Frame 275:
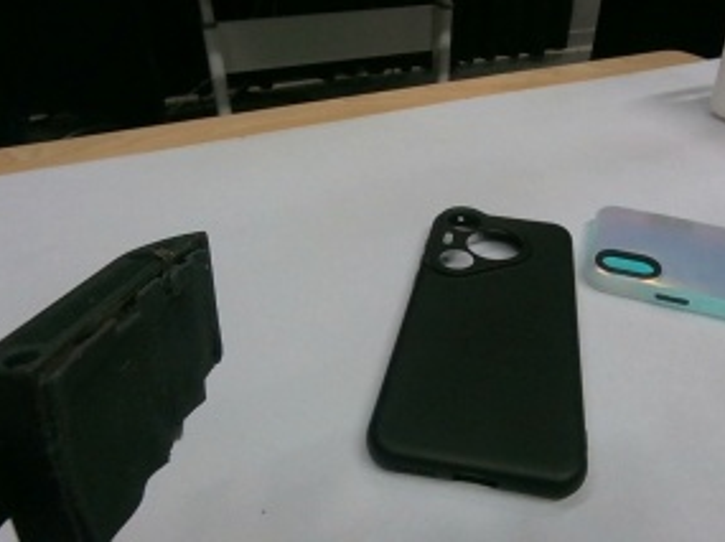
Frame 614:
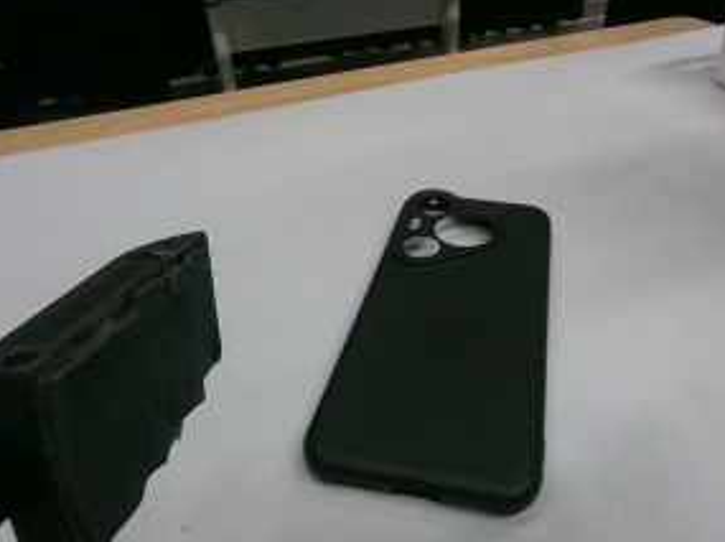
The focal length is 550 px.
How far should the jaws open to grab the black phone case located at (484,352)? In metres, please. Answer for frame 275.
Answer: 0.074 m
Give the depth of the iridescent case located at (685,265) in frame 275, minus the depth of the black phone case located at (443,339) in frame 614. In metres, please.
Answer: 0.075 m
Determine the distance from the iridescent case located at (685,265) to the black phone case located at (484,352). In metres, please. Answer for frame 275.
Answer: 0.130 m
